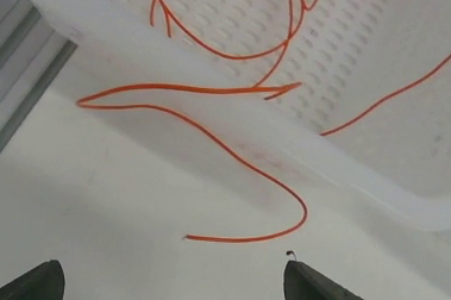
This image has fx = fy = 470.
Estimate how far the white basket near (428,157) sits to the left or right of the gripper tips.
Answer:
Should be 12.1 centimeters right.
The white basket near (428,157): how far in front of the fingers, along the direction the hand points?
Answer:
8.0 centimeters more.
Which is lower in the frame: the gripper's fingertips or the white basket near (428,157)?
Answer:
The gripper's fingertips are lower in the frame.
